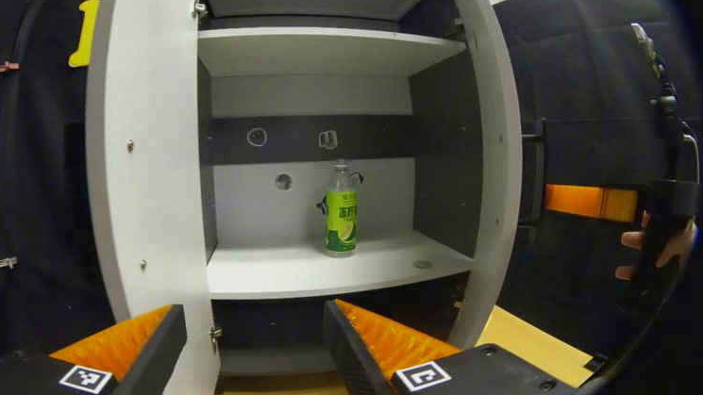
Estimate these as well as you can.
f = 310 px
In this image, the depth of the green-labelled bottle at pixel x=341, y=217 is roughly 59.8 cm.
Ranking pixel x=458, y=82 and pixel x=221, y=54 by depth, the farther comes out as pixel x=458, y=82.
Comparing how far pixel x=337, y=336 and pixel x=333, y=289 are from the camera, the nearer is pixel x=337, y=336.
Going straight from pixel x=337, y=336 to the green-labelled bottle at pixel x=341, y=217 covers 46.5 cm.
The depth of pixel x=325, y=386 is 55.3 cm.
The actual distance between pixel x=41, y=330 and pixel x=221, y=54 is close to 113.1 cm.
The segment joining pixel x=325, y=386 and pixel x=458, y=82 has a length of 76.2 cm.
